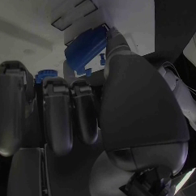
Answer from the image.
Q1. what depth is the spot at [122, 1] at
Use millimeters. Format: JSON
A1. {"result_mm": 103}

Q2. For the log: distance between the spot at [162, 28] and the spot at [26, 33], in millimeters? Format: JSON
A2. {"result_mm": 240}

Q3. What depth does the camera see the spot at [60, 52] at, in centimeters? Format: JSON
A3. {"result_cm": 20.3}

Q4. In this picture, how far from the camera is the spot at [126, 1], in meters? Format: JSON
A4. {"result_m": 0.103}

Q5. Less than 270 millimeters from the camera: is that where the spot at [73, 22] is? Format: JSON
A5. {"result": true}

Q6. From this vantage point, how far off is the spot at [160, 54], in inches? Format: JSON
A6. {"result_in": 12.9}

